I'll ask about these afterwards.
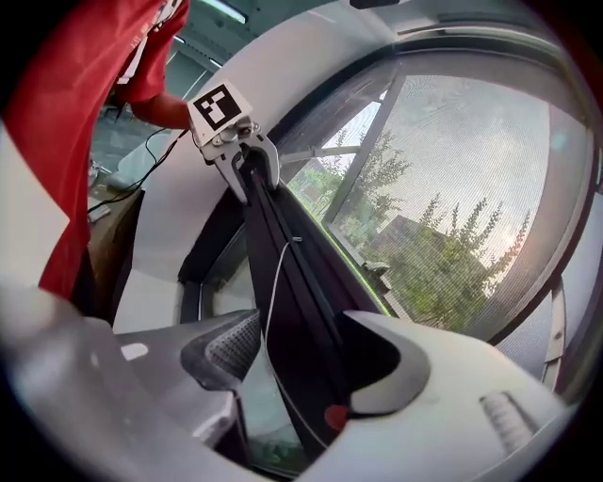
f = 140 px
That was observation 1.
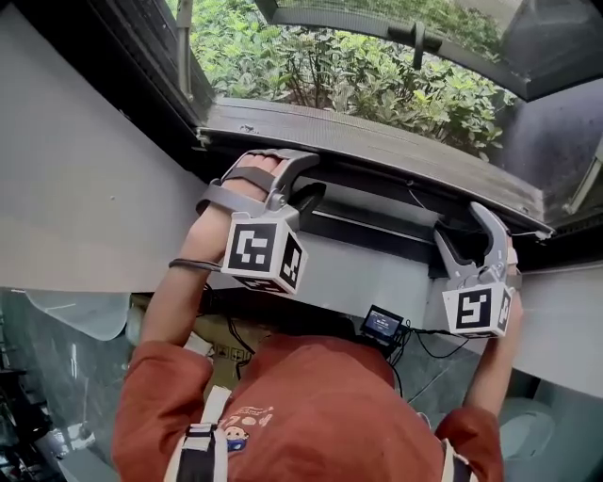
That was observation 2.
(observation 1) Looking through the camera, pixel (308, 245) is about 5 in away.
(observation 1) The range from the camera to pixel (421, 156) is 12 in.
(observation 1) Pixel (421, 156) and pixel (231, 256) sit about 32 in from each other.
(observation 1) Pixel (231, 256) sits 24 in from the camera.
